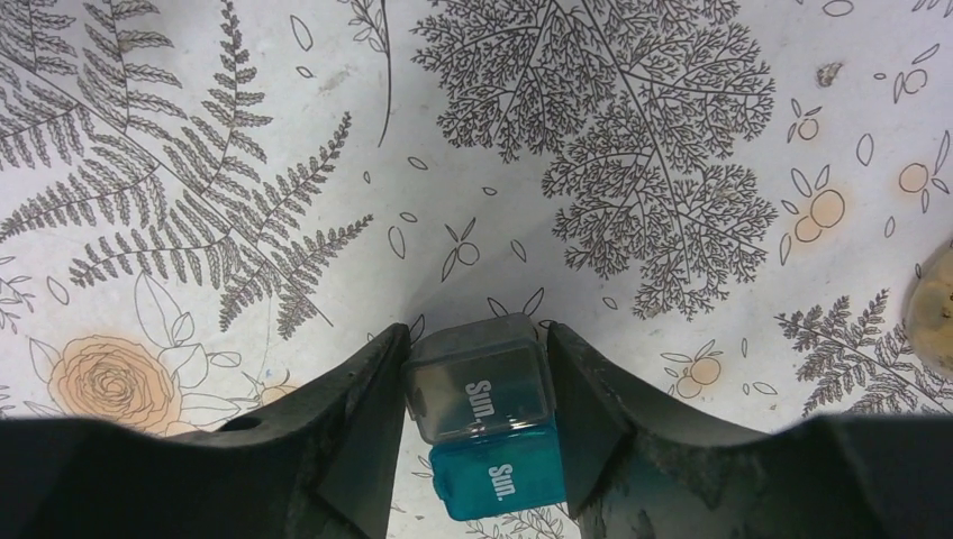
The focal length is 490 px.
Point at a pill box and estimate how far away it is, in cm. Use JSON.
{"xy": [474, 373], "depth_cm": 12.9}
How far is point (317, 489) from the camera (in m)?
0.07
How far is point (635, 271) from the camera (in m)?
0.15
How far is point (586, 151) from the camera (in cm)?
13.4
